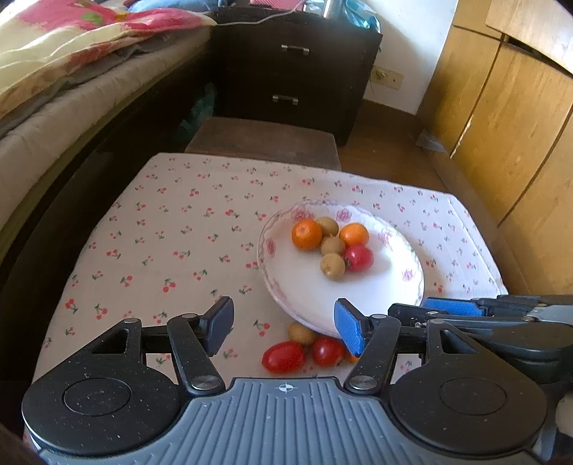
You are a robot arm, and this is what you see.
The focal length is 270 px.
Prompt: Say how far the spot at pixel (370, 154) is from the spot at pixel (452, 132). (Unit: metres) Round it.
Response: 0.41 metres

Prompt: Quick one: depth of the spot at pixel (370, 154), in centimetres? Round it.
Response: 104 centimetres

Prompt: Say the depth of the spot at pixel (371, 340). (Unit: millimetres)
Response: 82 millimetres

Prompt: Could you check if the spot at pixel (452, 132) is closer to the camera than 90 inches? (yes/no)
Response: yes

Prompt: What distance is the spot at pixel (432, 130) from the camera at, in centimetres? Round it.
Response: 110 centimetres

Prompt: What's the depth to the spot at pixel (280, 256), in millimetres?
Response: 286 millimetres

